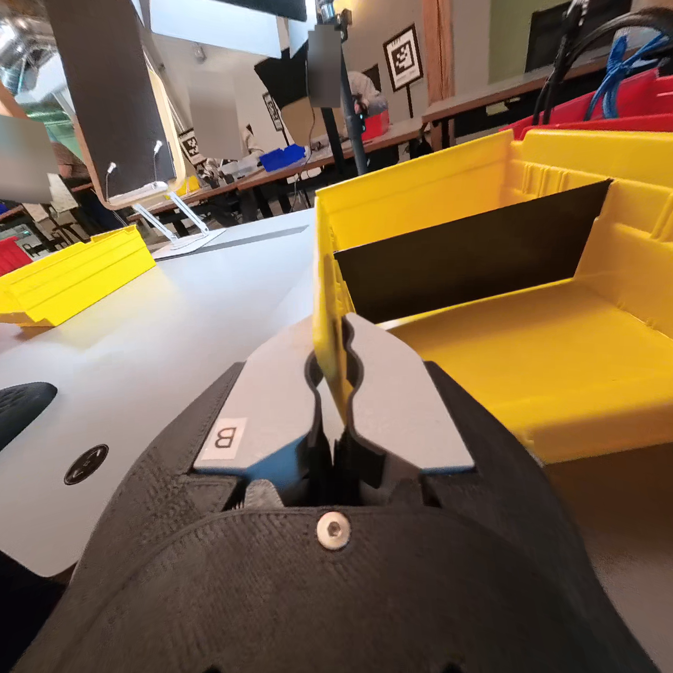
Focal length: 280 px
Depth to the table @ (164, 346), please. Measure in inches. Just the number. 14.4
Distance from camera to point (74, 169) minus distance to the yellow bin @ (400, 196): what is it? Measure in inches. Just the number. 106.3
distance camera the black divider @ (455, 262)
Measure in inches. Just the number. 8.7
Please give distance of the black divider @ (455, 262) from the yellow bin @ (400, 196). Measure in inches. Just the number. 5.4
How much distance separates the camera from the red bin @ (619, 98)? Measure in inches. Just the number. 13.1
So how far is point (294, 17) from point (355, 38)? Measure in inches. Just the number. 163.3
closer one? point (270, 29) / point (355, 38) point (270, 29)
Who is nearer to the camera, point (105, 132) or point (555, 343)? point (555, 343)
